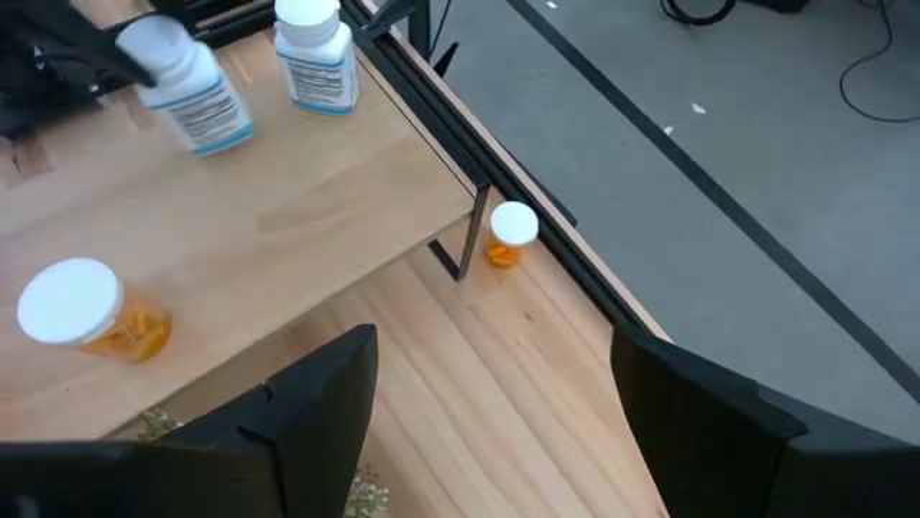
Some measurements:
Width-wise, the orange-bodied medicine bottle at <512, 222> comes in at 4 centimetres.
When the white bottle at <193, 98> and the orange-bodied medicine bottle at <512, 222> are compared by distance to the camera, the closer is the white bottle.
